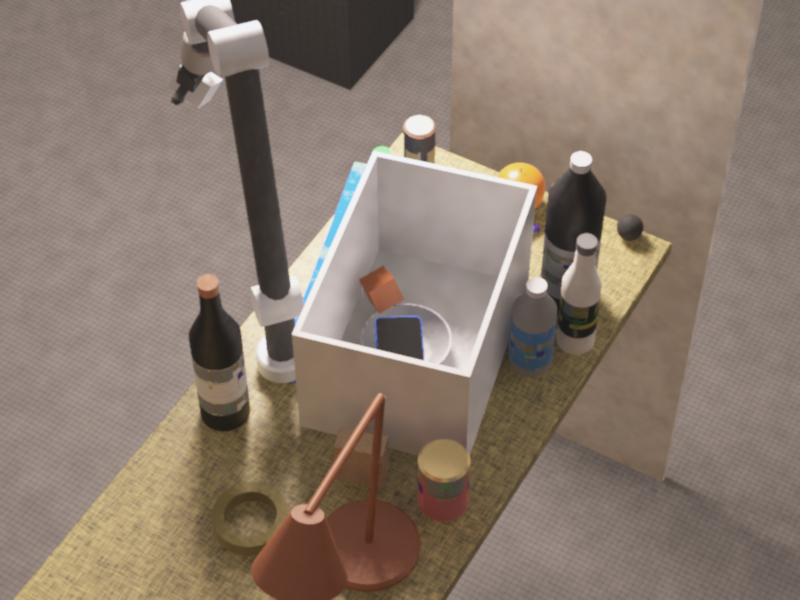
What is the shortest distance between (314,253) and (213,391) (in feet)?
1.29

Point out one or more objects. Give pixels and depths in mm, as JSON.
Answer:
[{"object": "ball", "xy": [630, 227], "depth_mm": 2775}, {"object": "bottle", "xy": [218, 361], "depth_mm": 2432}]

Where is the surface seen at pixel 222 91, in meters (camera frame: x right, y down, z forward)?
(-0.461, -0.541, 4.421)

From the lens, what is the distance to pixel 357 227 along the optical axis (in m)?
2.61

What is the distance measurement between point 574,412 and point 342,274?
1176 millimetres

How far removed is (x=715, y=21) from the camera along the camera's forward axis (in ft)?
8.84

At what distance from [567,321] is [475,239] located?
21.2 centimetres

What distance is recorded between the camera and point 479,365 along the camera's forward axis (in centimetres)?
241.6

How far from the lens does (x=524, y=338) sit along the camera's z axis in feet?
8.39

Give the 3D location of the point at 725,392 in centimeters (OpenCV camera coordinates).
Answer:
(72.4, 20.6, 378.7)

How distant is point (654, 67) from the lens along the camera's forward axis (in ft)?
9.29

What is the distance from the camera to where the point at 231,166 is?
4245 millimetres

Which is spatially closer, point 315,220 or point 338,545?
point 338,545

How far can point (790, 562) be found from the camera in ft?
11.50

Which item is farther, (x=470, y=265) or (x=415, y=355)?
(x=470, y=265)

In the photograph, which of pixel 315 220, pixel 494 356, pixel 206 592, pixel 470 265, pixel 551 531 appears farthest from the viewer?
pixel 315 220

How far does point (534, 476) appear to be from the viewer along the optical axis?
3.65 metres

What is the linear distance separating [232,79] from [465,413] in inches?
22.57
